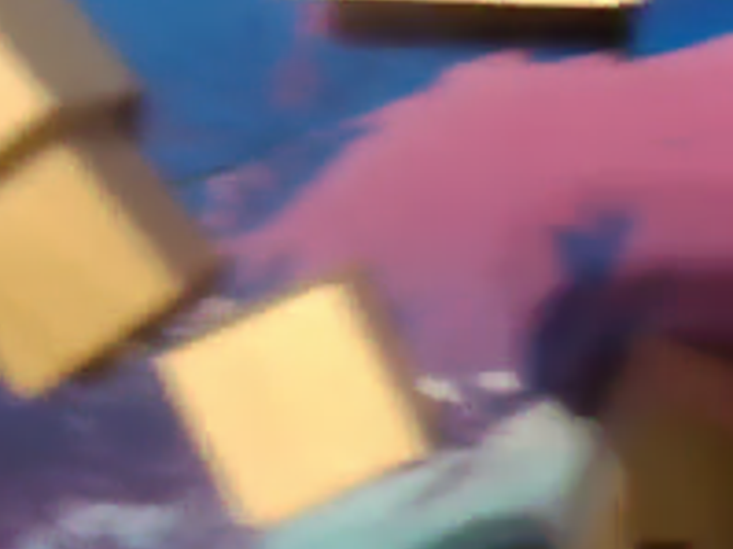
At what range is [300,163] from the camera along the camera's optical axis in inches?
11.18

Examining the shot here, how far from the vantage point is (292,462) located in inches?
10.26

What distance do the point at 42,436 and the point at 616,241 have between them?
103mm

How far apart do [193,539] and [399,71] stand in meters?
0.09

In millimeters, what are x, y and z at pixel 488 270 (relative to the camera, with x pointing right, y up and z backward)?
(20, 1, -283)

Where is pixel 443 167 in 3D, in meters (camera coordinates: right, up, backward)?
(0.013, 0.018, -0.281)

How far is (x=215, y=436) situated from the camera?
262 millimetres

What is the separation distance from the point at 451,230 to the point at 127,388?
0.06 m

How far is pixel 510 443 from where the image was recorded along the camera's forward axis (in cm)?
28.7

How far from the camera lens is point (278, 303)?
25.8cm

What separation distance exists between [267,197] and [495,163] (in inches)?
1.53

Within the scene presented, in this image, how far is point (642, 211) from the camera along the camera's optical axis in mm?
279

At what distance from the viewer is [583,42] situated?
0.904ft

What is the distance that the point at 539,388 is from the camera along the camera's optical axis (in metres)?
0.28

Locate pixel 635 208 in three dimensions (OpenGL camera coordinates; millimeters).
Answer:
(45, 11, -279)

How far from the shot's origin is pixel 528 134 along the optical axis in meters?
0.28

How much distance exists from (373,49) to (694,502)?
95mm

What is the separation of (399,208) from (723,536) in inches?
3.27
